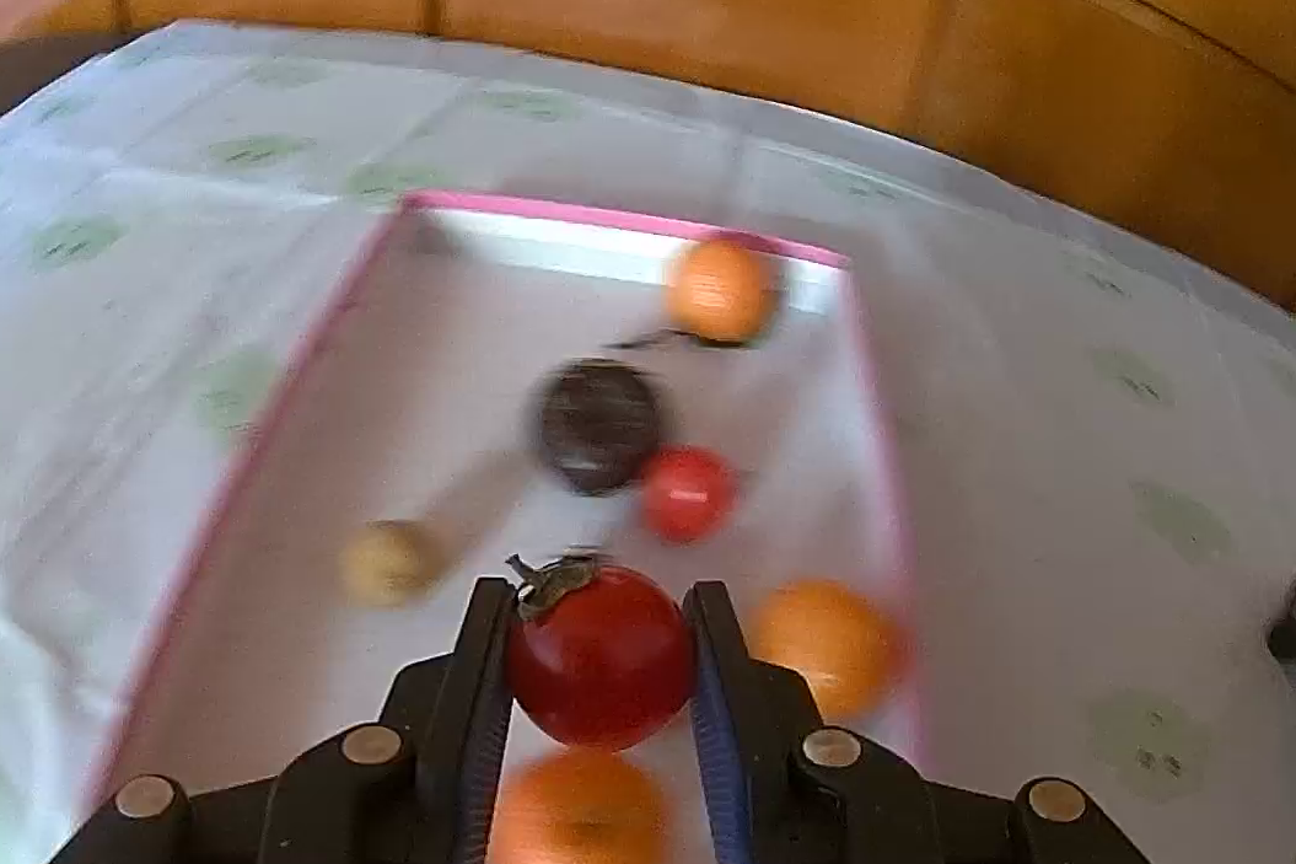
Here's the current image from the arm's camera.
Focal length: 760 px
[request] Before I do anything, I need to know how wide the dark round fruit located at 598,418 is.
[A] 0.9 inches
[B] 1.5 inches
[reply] B
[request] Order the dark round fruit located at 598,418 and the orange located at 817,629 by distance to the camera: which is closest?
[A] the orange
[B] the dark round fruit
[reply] A
